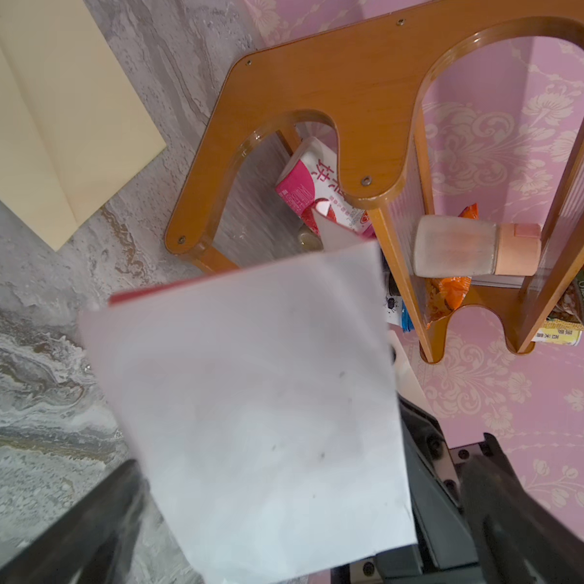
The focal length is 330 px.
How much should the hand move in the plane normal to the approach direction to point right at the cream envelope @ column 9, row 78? Shift 14.7 cm to the left and 10.1 cm up.
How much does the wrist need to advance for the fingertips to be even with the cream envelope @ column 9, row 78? 12.7 cm or so.
